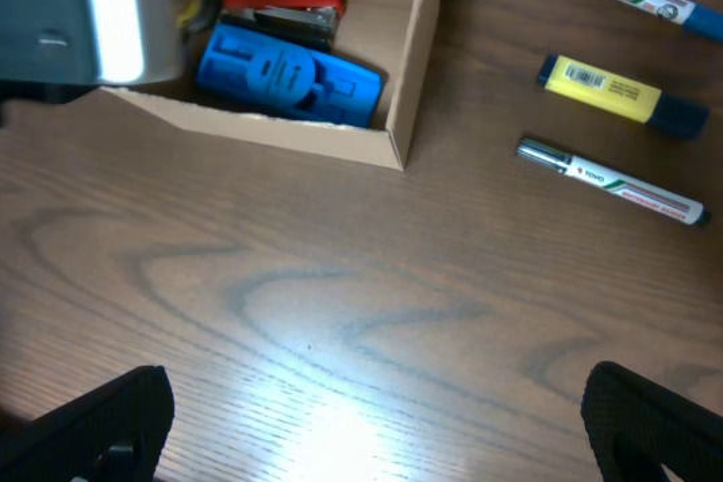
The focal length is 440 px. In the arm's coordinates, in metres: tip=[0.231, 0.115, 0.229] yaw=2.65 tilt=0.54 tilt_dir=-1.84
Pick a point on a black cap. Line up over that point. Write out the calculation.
Black cap: at (679, 118)
Going straight down, the gripper lands at: (416, 315)
Offset right in the image ≈ 0.184 m
Offset up in the image ≈ 0.138 m
Image right, in the arm's axes = (cos(yaw), sin(yaw)) = (cos(2.65), sin(2.65)) = (-0.882, 0.472)
Image up, in the arm's axes = (-sin(yaw), cos(yaw)) = (-0.472, -0.882)
Move = offset right * image right + offset up * image up = 0.184 * (-0.882, 0.472) + 0.138 * (-0.472, -0.882) = (-0.227, -0.035) m
New position = tip + move = (0.231, 0.115) + (-0.227, -0.035) = (0.004, 0.080) m
Distance to move = sqrt((-0.227)^2 + (-0.035)^2) = 0.230 m
Lined up already (within 0.02 m)? 0.230 >= 0.02, so no
